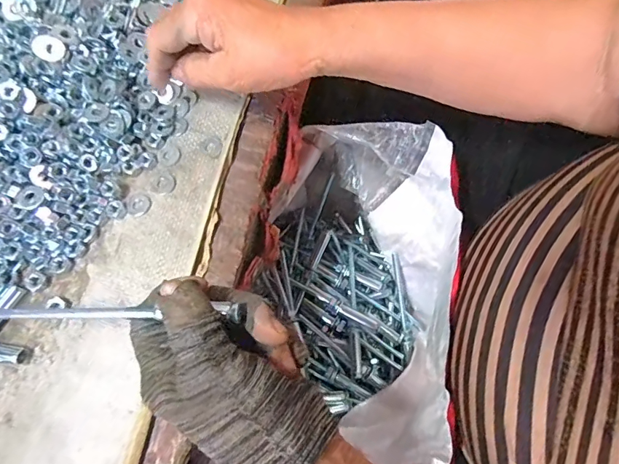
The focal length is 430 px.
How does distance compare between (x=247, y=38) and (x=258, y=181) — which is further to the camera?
(x=258, y=181)

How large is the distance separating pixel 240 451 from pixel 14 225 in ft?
0.789

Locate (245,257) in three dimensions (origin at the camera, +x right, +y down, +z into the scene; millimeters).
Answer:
(-49, 20, 333)

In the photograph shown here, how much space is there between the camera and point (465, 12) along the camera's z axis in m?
0.297

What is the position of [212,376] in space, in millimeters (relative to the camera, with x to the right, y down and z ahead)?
(-47, 70, 209)

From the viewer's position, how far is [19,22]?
1.154ft

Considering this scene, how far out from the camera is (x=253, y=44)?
11.16 inches

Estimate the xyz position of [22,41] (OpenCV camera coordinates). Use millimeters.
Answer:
(-229, -152, 344)

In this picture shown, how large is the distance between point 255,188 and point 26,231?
170 mm

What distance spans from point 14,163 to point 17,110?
1.59 inches

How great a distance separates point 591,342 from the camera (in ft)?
0.694

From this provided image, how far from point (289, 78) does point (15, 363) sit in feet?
0.900

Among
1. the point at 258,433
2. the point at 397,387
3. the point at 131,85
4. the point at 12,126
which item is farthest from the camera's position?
the point at 397,387

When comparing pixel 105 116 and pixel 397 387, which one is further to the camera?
pixel 397 387

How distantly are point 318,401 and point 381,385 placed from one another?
0.752 ft

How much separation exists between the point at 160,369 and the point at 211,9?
0.729 ft

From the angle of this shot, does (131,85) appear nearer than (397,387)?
Yes

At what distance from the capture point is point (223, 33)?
28.1 centimetres

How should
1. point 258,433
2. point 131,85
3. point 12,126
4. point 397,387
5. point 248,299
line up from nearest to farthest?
point 258,433, point 248,299, point 12,126, point 131,85, point 397,387

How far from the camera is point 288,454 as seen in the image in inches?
8.30

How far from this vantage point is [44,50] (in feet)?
1.111

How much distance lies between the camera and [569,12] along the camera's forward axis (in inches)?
11.00

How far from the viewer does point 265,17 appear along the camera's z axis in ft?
0.933
